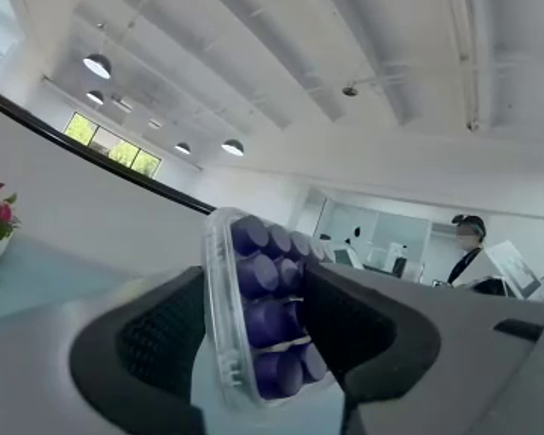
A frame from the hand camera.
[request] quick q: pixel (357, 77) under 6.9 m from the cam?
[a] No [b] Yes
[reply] [b]
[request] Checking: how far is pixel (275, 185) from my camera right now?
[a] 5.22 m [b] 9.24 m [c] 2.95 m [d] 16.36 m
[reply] [a]
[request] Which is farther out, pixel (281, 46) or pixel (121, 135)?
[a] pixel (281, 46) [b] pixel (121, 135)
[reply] [b]
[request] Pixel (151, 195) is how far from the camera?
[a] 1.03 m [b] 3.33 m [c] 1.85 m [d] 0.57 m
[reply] [d]
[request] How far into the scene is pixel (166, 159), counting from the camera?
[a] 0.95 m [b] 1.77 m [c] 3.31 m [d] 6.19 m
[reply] [d]
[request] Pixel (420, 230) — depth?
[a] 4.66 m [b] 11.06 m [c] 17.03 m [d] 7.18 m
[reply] [a]
